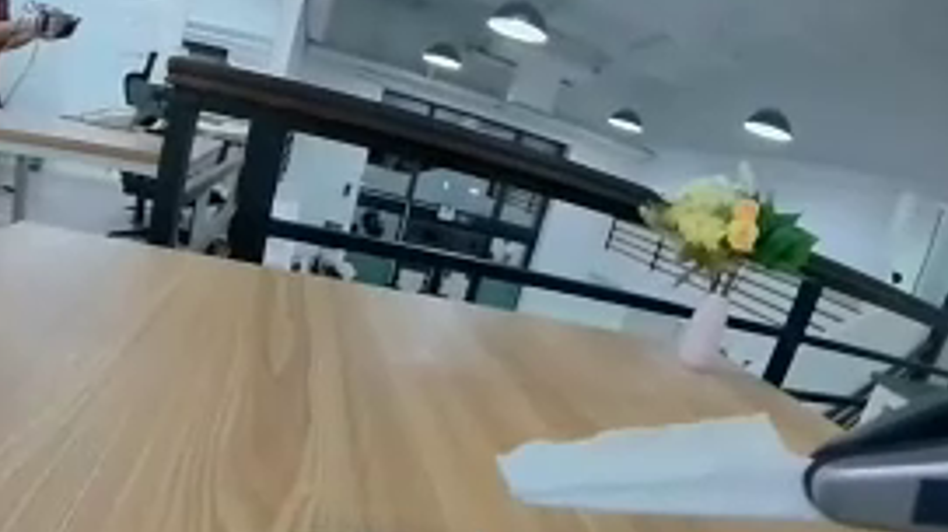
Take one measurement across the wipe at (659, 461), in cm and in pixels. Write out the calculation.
True size: about 3.5 cm
Edge pixels: (659, 428), (659, 516)
Apparent size = 516 - 428 = 88 px
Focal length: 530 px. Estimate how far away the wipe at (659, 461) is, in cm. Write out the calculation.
Distance = focal length * true size / apparent size = 530 * 3.5 / 88 = 21.1 cm
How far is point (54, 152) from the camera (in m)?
1.33
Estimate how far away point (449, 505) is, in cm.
32.9
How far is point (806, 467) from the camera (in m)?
0.19
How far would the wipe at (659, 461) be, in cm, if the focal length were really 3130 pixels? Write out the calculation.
Distance = focal length * true size / apparent size = 3130 * 3.5 / 88 = 124.5 cm
